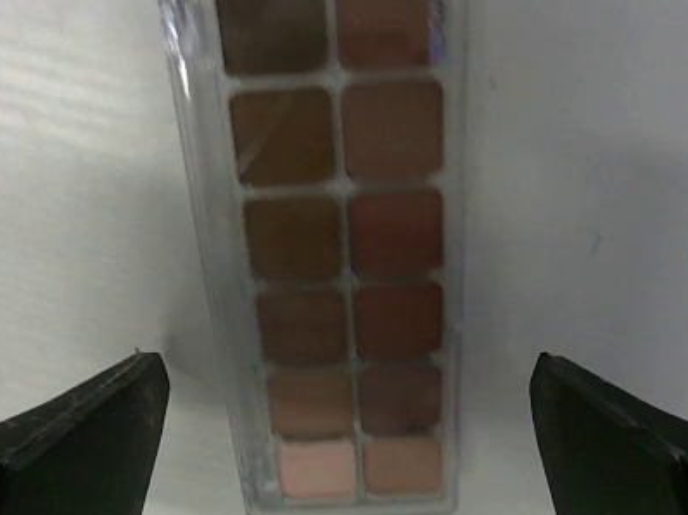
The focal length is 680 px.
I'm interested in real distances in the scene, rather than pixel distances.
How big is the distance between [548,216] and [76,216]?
97mm

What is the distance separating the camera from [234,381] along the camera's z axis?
15.4cm

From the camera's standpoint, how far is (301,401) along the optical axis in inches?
6.04

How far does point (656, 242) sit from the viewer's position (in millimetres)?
143

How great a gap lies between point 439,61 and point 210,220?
5.4 cm

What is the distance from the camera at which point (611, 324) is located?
152mm

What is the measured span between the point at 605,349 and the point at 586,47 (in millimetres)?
68

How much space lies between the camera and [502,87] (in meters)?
0.13

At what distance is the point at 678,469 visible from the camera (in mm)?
82

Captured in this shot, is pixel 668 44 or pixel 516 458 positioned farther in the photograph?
pixel 516 458

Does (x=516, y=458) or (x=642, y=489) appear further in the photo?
(x=516, y=458)

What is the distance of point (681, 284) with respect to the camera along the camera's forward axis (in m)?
0.15

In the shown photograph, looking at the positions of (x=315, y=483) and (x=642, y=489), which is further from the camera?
(x=315, y=483)

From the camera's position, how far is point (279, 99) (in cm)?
12.3

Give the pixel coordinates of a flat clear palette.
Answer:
(334, 234)

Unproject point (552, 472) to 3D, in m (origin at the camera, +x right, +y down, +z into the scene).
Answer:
(0.041, 0.042, 0.132)

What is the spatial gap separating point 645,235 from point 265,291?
81 millimetres

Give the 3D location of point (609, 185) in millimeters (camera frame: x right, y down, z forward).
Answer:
(54, -14, 138)
